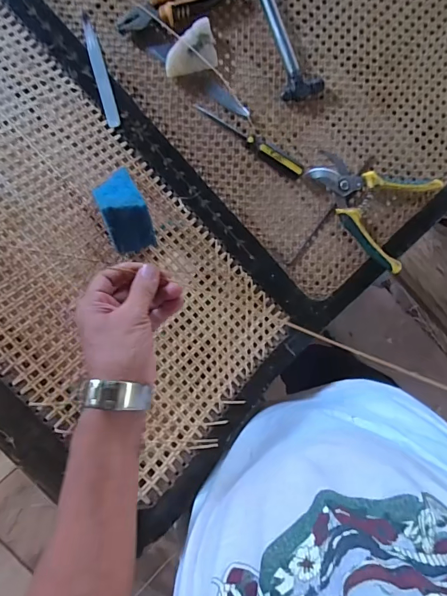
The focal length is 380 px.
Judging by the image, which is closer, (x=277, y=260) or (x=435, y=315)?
(x=277, y=260)

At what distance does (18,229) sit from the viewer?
1.433 feet

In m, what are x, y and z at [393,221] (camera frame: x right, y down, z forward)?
(0.242, -0.109, 0.541)

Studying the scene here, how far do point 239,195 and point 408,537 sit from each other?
1.402 feet

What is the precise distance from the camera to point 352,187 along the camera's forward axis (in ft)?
1.733

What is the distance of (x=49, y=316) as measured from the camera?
1.383ft

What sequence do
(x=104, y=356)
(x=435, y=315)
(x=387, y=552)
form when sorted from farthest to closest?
(x=435, y=315) → (x=104, y=356) → (x=387, y=552)

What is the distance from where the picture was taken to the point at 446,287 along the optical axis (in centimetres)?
126.2

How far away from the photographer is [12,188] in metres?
0.446

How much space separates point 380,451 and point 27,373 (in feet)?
1.147

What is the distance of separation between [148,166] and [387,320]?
41.65 inches

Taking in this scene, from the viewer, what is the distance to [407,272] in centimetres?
126.8

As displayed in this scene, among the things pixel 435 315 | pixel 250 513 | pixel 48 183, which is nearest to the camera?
pixel 250 513

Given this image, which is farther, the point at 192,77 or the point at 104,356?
the point at 192,77

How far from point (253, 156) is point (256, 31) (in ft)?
0.557

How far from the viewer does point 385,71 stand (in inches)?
20.95

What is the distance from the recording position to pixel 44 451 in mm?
401

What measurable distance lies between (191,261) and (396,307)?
102.0 cm

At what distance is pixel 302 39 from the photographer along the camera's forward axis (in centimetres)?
52.9

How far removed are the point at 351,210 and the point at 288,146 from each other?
0.126m

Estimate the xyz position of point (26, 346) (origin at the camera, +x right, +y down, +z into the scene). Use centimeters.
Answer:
(-20.9, 5.1, 40.3)

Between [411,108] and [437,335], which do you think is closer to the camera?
[411,108]

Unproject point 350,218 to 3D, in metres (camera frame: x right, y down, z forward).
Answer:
(0.175, -0.110, 0.525)
